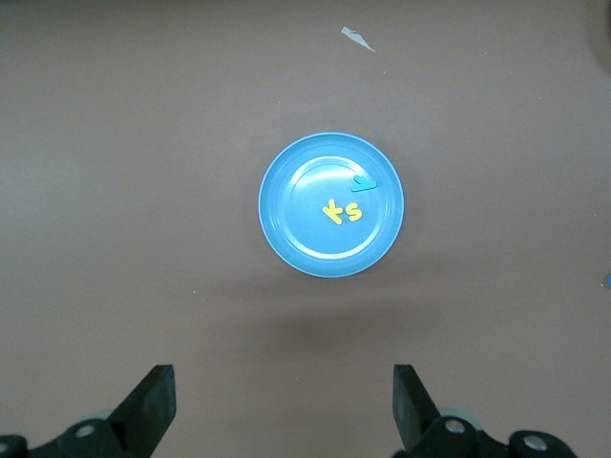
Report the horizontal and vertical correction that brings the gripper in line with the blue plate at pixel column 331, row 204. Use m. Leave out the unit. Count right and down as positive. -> [0.042, -0.071]
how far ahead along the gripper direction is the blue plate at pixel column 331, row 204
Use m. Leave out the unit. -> 0.363
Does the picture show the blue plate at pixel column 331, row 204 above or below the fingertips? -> above
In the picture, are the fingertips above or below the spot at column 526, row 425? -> above
